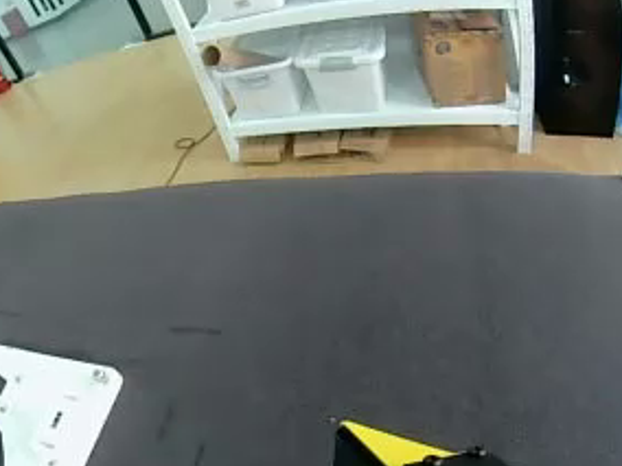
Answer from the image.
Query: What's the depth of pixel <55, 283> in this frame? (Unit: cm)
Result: about 41.9cm
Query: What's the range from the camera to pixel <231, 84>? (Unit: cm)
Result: about 152.2cm
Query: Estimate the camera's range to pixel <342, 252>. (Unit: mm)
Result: about 379mm
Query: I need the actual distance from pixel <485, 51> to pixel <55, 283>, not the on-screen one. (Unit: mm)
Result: about 1341mm
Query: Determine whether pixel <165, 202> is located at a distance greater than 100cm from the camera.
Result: no
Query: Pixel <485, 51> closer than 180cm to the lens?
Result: yes
